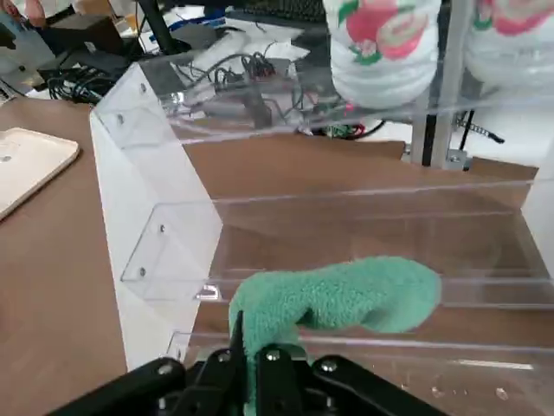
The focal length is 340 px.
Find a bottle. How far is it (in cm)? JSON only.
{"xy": [383, 39], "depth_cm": 17.8}
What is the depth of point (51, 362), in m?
0.360
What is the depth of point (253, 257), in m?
0.393
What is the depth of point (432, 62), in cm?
19.7
